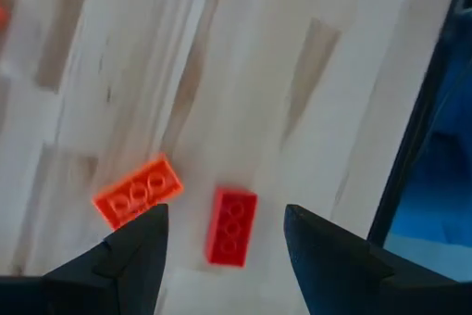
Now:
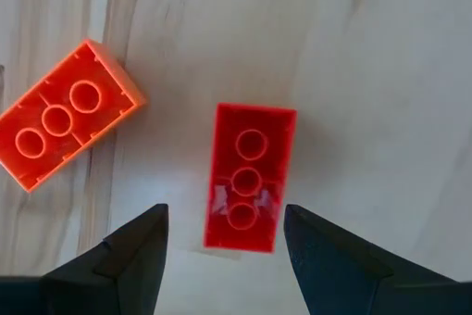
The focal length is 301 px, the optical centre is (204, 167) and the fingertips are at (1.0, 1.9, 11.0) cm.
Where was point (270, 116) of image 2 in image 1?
[245, 197]
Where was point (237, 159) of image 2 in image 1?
[229, 217]
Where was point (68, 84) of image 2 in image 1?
[146, 175]
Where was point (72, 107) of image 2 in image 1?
[147, 187]
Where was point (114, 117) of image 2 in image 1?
[167, 194]
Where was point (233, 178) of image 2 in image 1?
[227, 226]
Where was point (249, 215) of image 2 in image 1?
[232, 246]
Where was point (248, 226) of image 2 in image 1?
[231, 251]
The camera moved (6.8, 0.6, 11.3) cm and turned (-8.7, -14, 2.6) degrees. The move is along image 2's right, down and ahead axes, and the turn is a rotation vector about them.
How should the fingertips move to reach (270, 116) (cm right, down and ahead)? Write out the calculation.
Match in image 1: (245, 197)
Lens distortion: small
Corrected for the turn = (245, 197) rotated by (8.7, 14, -2.6) degrees = (324, 148)
Disparity in x = 324 - 270 = 54 px
Pixels from centre = 324 - 204 = 120 px
Depth = (focal length * move right - pixels from centre * move ahead) / disparity = (301 * 6.8 - 120 * 11.3) / 54 = (2046.8 - 1356) / 54 = 690.8 / 54 = 12.8 cm
Right of the camera = (x - centre x) * depth / focal length = (270 - 204) * 12.8 / 301 = 2.8 cm
Down from the camera = (y - centre y) * depth / focal length = (116 - 167) * 12.8 / 301 = -2.2 cm
Offset = (right, down, depth) - fingertips = (2.8, -2.2, 12.8) - (1.0, 1.9, 11.0) = (1.8, -4.1, 1.8) cm
Between the fingers? no
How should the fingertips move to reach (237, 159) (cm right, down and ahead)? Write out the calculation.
Match in image 1: (229, 217)
Lens distortion: small
Corrected for the turn = (229, 217) rotated by (8.7, 14, -2.6) degrees = (307, 169)
Disparity in x = 307 - 237 = 70 px
Pixels from centre = 307 - 204 = 103 px
Depth = (focal length * move right - pixels from centre * move ahead) / disparity = (301 * 6.8 - 103 * 11.3) / 70 = (2046.8 - 1163.9) / 70 = 882.9 / 70 = 12.6 cm
Right of the camera = (x - centre x) * depth / focal length = (237 - 204) * 12.6 / 301 = 1.4 cm
Down from the camera = (y - centre y) * depth / focal length = (159 - 167) * 12.6 / 301 = -0.3 cm
Offset = (right, down, depth) - fingertips = (1.4, -0.3, 12.6) - (1.0, 1.9, 11.0) = (0.4, -2.2, 1.6) cm
Between the fingers? no
